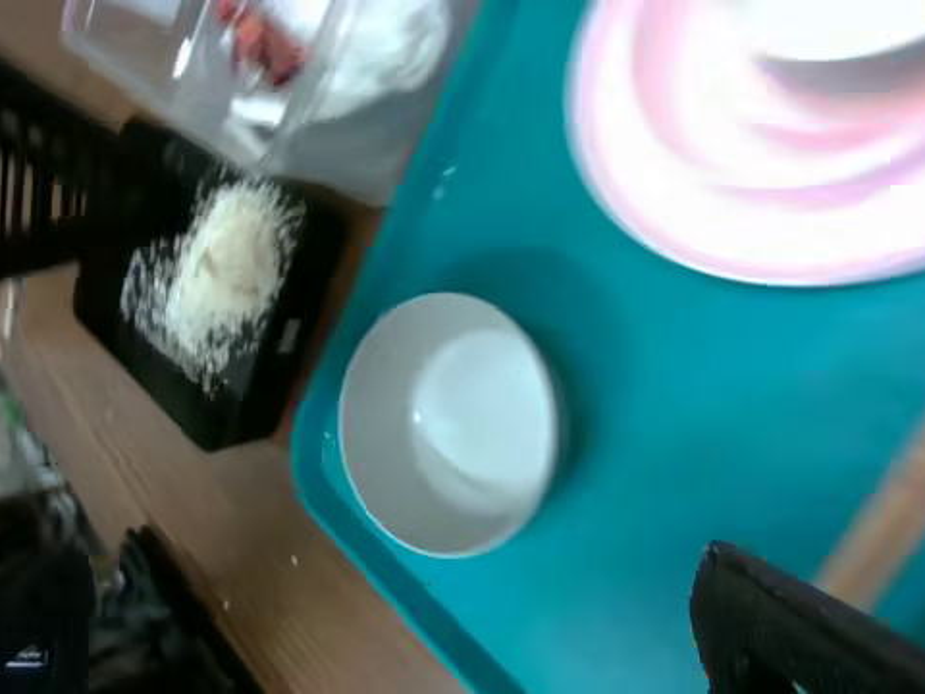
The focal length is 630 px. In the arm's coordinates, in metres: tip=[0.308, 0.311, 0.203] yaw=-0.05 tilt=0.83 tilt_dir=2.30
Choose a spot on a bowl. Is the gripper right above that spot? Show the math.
Bowl: pixel (449, 413)
Where the gripper would land: (698, 477)
Error right in the image ~ -0.121 m
Error up in the image ~ 0.027 m
Image right, in the arm's axes = (cos(yaw), sin(yaw)) = (cos(-0.05), sin(-0.05)) = (0.999, -0.050)
Image up, in the arm's axes = (-sin(yaw), cos(yaw)) = (0.050, 0.999)
Move = error right * image right + error up * image up = -0.121 * (0.999, -0.050) + 0.027 * (0.050, 0.999) = (-0.120, 0.033) m
New position = tip + move = (0.308, 0.311) + (-0.120, 0.033) = (0.188, 0.344) m
Distance to move = sqrt((-0.120)**2 + 0.033**2) = 0.124 m
Lined up (within 0.02 m)? 0.124 >= 0.02, so no
